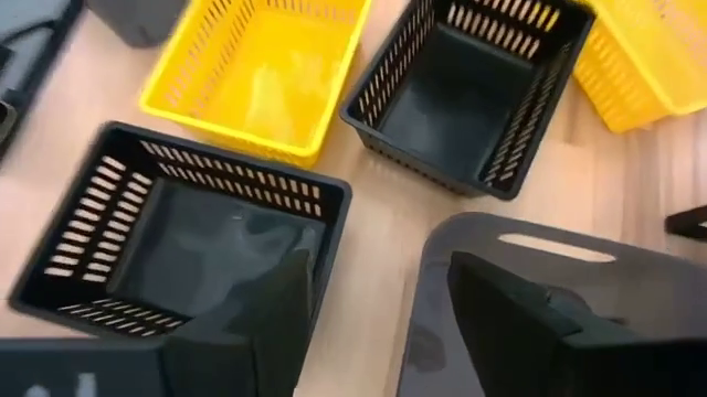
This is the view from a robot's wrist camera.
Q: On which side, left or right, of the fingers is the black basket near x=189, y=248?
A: left
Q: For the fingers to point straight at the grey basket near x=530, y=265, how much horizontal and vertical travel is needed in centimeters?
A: right by 11.1 cm, down by 7.0 cm
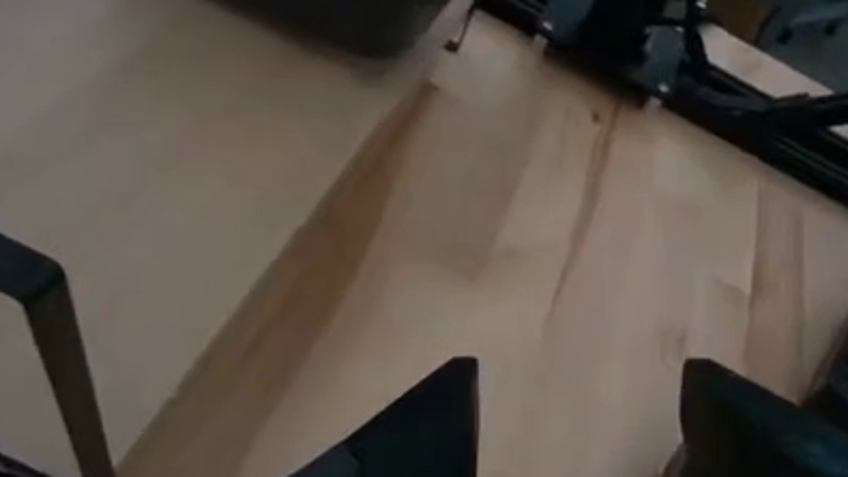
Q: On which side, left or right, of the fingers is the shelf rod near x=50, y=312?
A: left
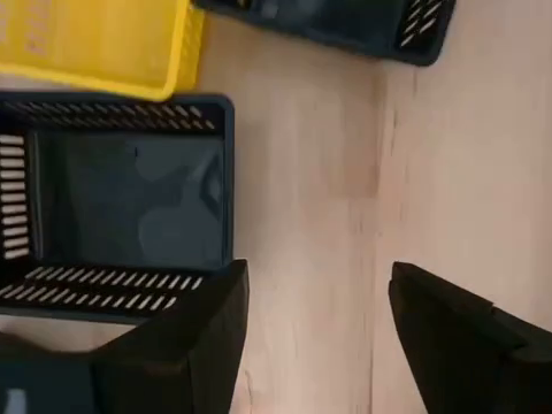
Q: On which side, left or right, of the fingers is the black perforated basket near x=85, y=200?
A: left
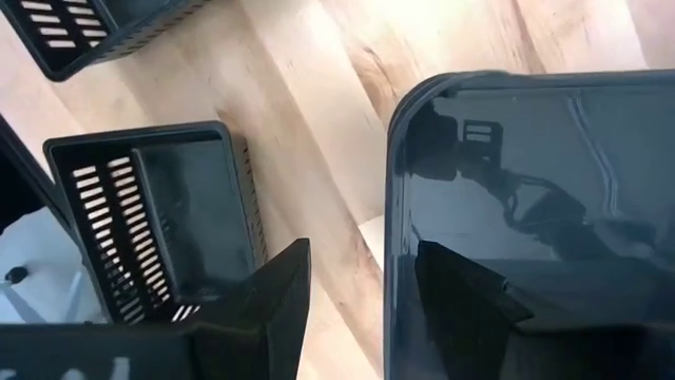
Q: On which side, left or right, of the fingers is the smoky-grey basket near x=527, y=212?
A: right
